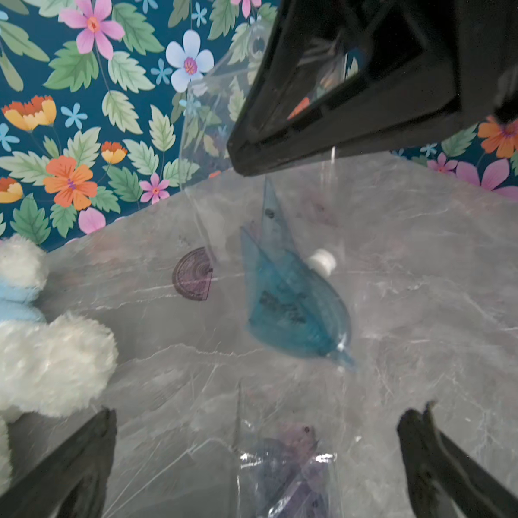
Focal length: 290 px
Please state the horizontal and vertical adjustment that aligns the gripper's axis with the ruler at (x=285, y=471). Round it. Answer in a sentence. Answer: Slide 2 cm to the right and 17 cm down.
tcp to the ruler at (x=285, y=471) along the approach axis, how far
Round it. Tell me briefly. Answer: 8 cm.
